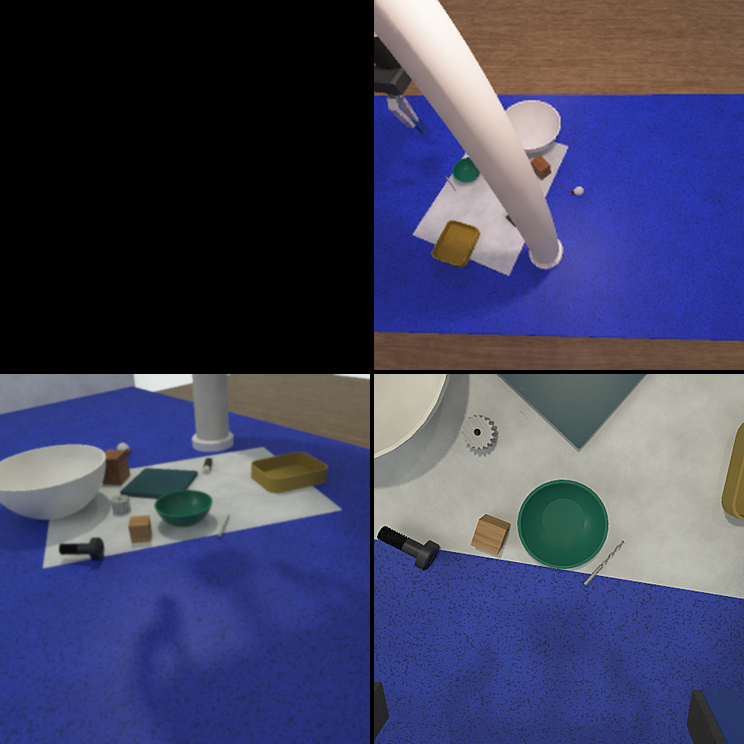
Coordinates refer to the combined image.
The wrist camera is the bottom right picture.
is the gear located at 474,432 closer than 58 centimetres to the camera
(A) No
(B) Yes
B

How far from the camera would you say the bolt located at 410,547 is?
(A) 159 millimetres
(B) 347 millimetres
B

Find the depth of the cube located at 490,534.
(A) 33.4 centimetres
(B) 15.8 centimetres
A

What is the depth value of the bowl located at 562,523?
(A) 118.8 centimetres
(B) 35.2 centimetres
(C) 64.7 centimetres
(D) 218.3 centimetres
B

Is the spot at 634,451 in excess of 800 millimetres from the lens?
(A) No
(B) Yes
A

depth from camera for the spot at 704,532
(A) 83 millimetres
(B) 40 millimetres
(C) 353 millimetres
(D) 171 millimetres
C

